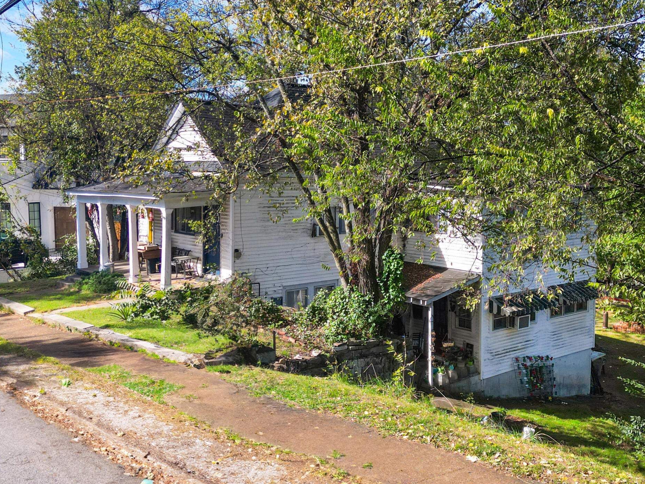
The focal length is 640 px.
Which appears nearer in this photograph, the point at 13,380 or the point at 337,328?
the point at 13,380

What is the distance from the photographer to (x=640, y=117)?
1084 centimetres

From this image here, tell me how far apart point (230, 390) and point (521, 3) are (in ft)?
26.4

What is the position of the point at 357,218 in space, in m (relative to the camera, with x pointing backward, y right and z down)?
(-13.23, 0.74, -0.50)

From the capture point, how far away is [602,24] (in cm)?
910

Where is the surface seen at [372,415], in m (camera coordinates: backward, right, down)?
(-8.73, 0.69, 2.36)

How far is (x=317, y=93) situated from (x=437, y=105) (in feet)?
7.76

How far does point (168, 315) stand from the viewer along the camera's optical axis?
1581 centimetres

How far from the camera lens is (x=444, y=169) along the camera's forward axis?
487 inches

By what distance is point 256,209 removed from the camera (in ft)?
60.8

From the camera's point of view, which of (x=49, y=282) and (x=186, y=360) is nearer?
(x=186, y=360)

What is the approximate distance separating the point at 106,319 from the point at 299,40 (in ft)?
26.4

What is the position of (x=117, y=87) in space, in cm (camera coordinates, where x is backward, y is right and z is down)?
(-1834, -569, -432)

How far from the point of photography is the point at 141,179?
1572cm

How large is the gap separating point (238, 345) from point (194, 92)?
6.38 meters

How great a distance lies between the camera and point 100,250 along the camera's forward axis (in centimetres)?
2289

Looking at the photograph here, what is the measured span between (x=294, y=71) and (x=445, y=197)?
5.47 metres

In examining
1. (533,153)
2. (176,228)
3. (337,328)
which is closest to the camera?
(533,153)

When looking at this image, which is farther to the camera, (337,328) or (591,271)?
(591,271)

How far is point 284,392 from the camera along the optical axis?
9807mm

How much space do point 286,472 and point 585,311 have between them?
48.1 feet

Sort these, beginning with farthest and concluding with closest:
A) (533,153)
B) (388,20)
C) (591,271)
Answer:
(591,271)
(388,20)
(533,153)

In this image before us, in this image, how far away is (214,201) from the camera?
17573mm
